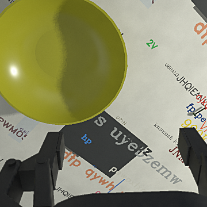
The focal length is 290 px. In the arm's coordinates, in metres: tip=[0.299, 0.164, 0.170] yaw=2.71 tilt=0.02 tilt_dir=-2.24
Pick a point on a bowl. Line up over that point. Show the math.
Bowl: pixel (57, 59)
Where the gripper would land: (107, 36)
Offset right in the picture ≈ -0.076 m
Offset up in the picture ≈ -0.036 m
Picture right, in the arm's axes = (cos(yaw), sin(yaw)) = (cos(2.71), sin(2.71)) = (-0.908, 0.418)
Picture up, in the arm's axes = (-sin(yaw), cos(yaw)) = (-0.418, -0.908)
Move = offset right * picture right + offset up * picture up = -0.076 * (-0.908, 0.418) + (-0.036) * (-0.418, -0.908) = (0.084, 0.001) m
Target = tip + move = (0.299, 0.164) + (0.084, 0.001) = (0.383, 0.165) m
Length of the move = sqrt(0.084^2 + 0.001^2) = 0.084 m
Lined up to begin with (within 0.02 m)? 0.084 >= 0.02, so no
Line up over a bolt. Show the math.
Bolt: pixel (197, 112)
Where the gripper would land: (107, 36)
Offset right in the picture ≈ 0.147 m
Offset up in the picture ≈ -0.135 m
Picture right, in the arm's axes = (cos(yaw), sin(yaw)) = (cos(2.71), sin(2.71)) = (-0.908, 0.418)
Picture up, in the arm's axes = (-sin(yaw), cos(yaw)) = (-0.418, -0.908)
Move = offset right * picture right + offset up * picture up = 0.147 * (-0.908, 0.418) + (-0.135) * (-0.418, -0.908) = (-0.077, 0.184) m
Target = tip + move = (0.299, 0.164) + (-0.077, 0.184) = (0.222, 0.348) m
Length of the move = sqrt((-0.077)^2 + 0.184^2) = 0.199 m
Lined up to begin with (within 0.02 m)? 0.199 >= 0.02, so no
